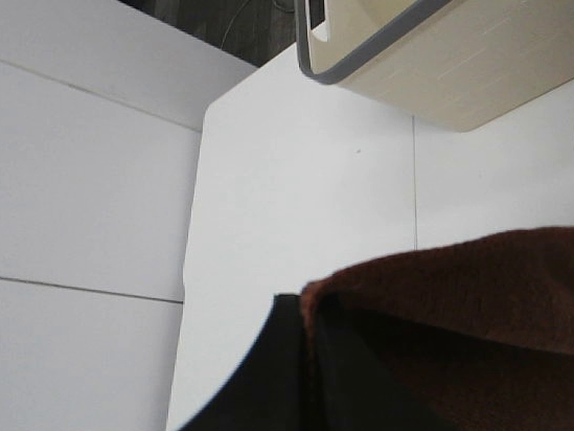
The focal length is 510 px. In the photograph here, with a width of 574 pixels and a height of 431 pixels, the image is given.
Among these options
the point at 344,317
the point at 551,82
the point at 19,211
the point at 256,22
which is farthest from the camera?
the point at 256,22

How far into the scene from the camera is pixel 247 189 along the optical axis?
0.947 m

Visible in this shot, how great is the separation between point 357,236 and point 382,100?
0.730 feet

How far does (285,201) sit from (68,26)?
673 mm

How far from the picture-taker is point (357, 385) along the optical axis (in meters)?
0.080

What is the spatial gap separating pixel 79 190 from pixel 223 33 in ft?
7.753

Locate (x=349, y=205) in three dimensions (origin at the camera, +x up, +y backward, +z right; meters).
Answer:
(0.014, -0.709, 0.087)

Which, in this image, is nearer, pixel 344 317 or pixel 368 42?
pixel 344 317

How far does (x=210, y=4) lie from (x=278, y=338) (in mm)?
3616

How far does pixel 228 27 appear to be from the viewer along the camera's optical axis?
3.076m

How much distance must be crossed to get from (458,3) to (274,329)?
0.371 m

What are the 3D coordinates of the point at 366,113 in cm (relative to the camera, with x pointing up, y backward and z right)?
(14.5, -72.7, 11.3)

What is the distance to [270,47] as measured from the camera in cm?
259.4

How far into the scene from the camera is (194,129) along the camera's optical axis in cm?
123.8

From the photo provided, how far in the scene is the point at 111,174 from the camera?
1.042 m

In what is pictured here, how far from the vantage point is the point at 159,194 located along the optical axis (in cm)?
109.5

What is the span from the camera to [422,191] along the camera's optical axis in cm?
60.9

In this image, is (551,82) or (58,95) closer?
(551,82)

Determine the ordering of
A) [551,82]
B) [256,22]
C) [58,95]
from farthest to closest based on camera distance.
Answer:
[256,22] → [58,95] → [551,82]

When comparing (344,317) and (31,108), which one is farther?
(31,108)

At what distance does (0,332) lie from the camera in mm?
839

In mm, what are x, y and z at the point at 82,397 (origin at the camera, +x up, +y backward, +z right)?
(-303, -894, -342)

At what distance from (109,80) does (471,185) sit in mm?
861
